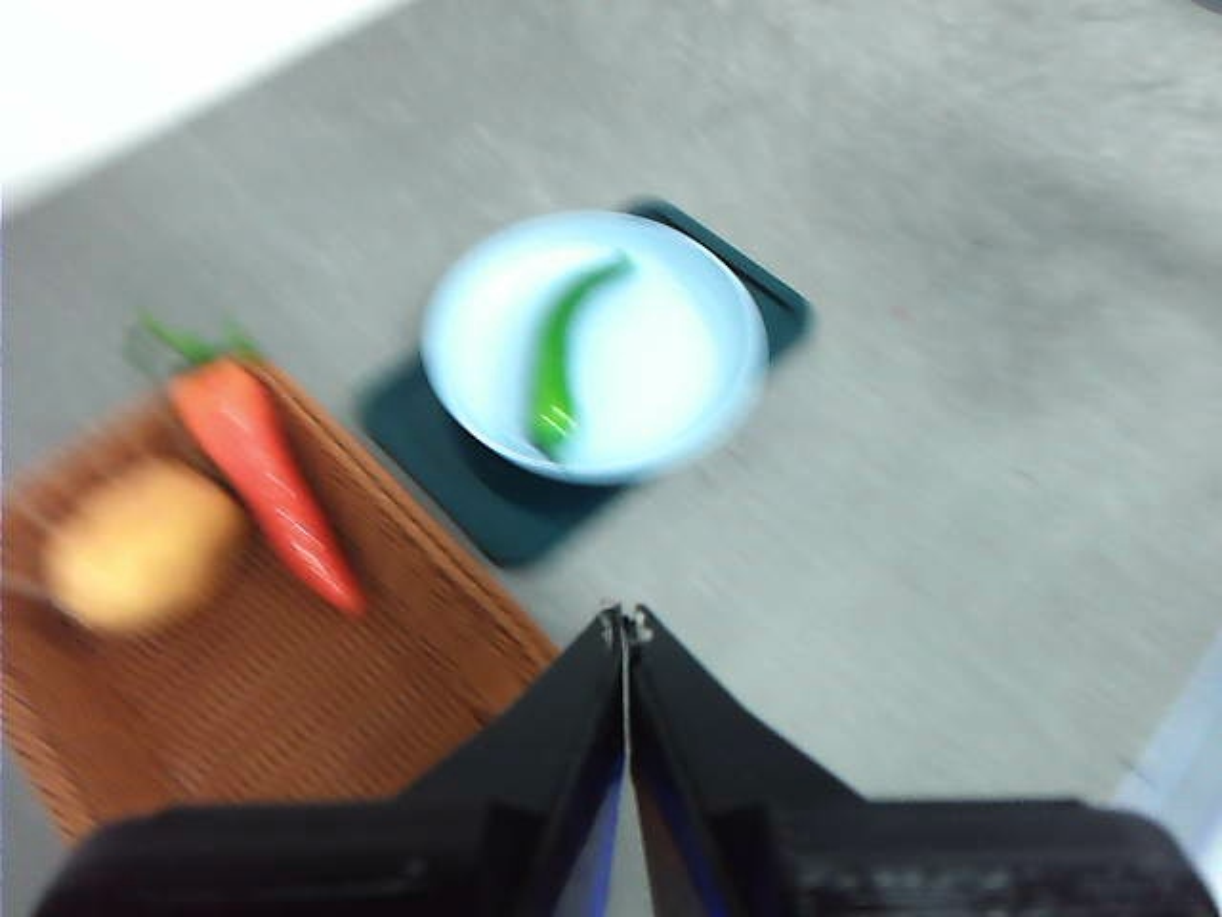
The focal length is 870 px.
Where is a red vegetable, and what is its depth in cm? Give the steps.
Pixel: (226, 409)
Opposite edges: (198, 368), (364, 600)
Size in pixels = sqrt((364 - 198)^2 + (600 - 368)^2) = 285 px
True size: about 14.7 cm
Distance = focal length * true size / size in pixels = 870 * 14.7 / 285 = 44.9 cm
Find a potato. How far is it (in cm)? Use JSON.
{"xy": [146, 549], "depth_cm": 41.7}
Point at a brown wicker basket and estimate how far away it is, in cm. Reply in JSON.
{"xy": [270, 696], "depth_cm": 43.0}
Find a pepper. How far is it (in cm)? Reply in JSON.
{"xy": [554, 411], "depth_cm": 50.2}
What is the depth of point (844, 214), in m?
0.620
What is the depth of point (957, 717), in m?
0.431
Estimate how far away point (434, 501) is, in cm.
50.0
